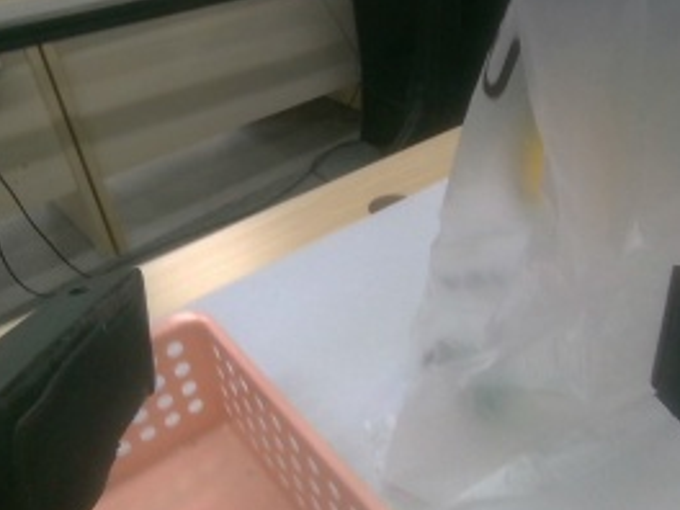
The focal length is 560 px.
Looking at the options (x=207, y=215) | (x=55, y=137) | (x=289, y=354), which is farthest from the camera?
(x=207, y=215)

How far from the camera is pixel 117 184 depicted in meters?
1.896

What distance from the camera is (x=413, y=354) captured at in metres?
0.377

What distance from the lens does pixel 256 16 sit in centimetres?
156.7

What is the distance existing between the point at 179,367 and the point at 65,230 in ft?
5.168

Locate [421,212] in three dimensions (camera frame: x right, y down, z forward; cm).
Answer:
(7.4, -3.8, 50.7)

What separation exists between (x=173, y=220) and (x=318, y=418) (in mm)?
1481

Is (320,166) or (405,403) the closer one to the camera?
(405,403)

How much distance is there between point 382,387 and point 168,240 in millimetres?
1403

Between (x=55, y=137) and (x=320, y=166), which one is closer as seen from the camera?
(x=55, y=137)

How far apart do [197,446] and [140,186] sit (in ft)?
5.551

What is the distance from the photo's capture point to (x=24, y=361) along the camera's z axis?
64 mm

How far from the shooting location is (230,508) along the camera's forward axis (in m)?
0.301

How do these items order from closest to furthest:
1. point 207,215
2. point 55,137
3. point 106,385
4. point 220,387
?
1. point 106,385
2. point 220,387
3. point 55,137
4. point 207,215

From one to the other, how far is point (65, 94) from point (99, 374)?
147.3cm

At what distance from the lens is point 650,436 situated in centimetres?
32.1

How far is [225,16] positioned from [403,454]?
145.2 cm

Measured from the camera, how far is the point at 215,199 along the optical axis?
1.806 m

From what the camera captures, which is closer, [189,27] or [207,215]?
[189,27]

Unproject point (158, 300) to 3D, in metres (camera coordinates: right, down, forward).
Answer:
(-0.152, 0.038, 0.470)

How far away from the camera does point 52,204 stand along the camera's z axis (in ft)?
5.656

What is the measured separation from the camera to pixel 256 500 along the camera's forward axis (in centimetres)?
30.3

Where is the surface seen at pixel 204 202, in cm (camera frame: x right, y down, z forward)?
(-43.3, -16.9, 179.9)
